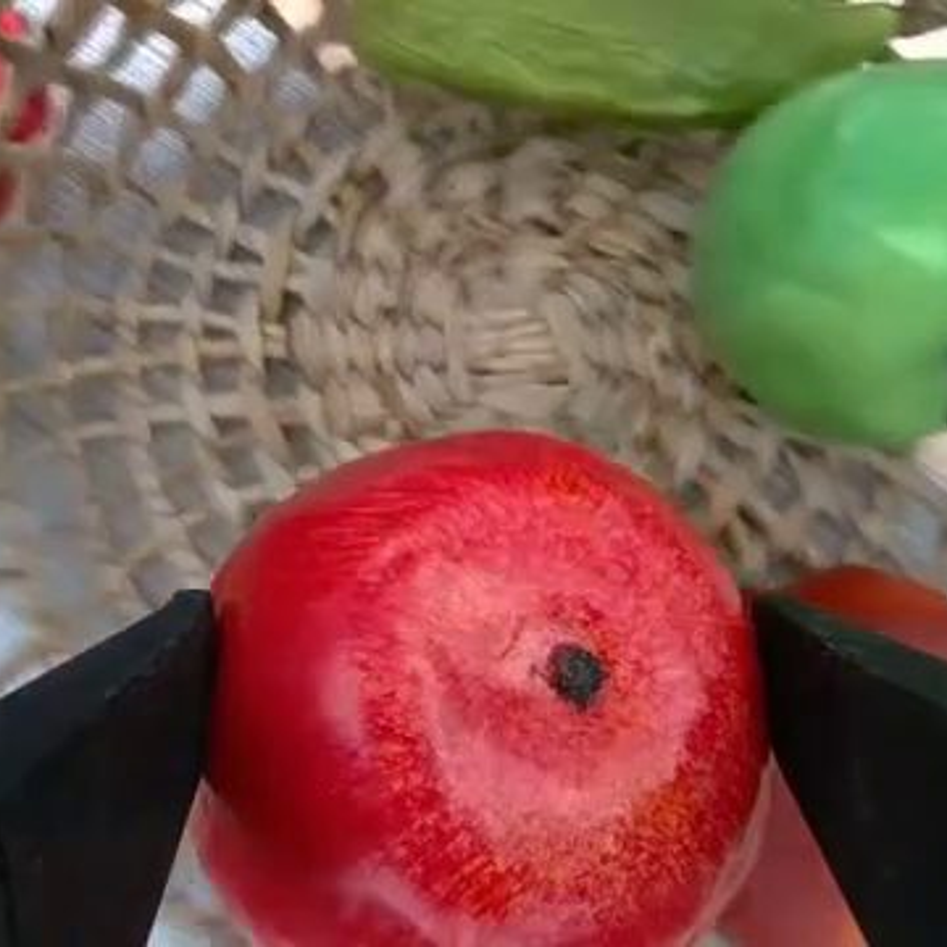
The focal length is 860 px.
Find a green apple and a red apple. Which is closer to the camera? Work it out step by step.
Green apple: at (908, 238), depth ≈ 16.6 cm
Red apple: at (490, 690), depth ≈ 9.0 cm
Depths: 9.0 < 16.6
Closer to the camera: red apple
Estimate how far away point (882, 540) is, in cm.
22.7
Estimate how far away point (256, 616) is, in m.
0.098
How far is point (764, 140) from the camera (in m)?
0.190
